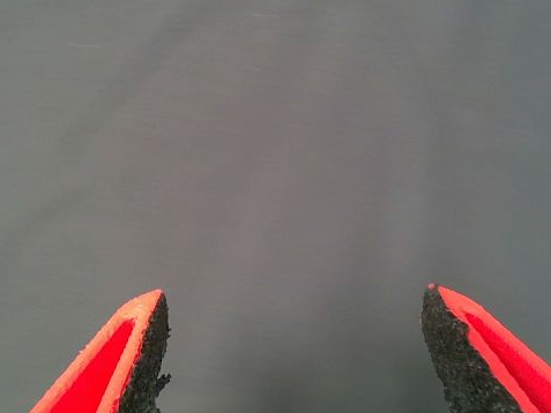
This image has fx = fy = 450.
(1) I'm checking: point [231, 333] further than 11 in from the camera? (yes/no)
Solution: no
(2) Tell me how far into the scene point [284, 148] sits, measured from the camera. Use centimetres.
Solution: 17.5 cm
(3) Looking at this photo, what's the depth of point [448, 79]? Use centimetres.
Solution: 17.8 cm
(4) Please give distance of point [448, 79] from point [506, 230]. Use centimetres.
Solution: 6.3 cm
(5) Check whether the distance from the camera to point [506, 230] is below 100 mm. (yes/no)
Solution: no
